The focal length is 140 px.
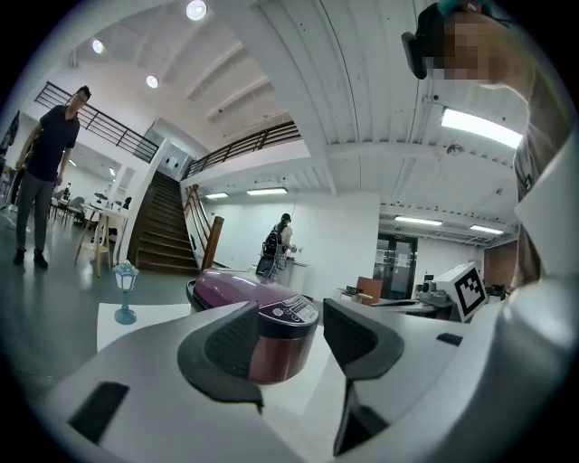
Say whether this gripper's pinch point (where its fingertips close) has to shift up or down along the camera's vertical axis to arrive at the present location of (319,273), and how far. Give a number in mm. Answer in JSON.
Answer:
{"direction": "down", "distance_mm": 790}

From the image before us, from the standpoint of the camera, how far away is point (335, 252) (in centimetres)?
271.9

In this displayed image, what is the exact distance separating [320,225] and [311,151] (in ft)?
5.266

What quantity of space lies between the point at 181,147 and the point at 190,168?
2.139 metres

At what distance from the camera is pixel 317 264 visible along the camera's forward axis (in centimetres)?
281.6

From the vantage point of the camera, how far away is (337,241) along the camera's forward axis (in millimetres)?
2745

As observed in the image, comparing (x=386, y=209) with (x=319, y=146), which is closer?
(x=319, y=146)

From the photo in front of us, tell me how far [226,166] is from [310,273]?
10.617 feet

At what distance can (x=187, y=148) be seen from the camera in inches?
212.52

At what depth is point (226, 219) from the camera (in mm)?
4527

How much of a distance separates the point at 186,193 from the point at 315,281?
16.539 ft

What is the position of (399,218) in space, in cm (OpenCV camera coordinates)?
(258.1, -34.8, 269.0)

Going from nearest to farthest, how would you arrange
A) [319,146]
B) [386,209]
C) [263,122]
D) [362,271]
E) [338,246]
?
[319,146] < [362,271] < [338,246] < [386,209] < [263,122]

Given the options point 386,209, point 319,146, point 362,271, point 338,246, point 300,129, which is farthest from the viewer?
point 386,209

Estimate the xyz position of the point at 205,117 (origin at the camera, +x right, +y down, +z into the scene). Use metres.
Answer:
(-4.097, -5.726, 4.885)

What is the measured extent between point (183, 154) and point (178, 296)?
781.3 centimetres

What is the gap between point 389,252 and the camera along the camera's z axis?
4461 millimetres

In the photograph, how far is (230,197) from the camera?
185.58 inches

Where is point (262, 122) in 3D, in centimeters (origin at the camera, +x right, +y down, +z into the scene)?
(-116.7, -491.4, 503.0)

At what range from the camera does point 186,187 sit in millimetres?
4140

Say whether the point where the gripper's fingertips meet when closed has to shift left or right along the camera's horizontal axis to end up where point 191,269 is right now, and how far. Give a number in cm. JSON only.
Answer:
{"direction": "left", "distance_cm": 193.6}

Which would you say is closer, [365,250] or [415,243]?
[365,250]

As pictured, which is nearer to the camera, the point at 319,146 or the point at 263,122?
the point at 319,146

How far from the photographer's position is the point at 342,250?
266.2 centimetres

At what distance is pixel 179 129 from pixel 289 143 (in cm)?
611.5

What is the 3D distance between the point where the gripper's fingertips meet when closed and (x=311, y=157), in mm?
2233

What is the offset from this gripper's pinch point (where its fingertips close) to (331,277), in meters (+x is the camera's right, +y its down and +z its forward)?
(0.850, 0.840, 2.522)
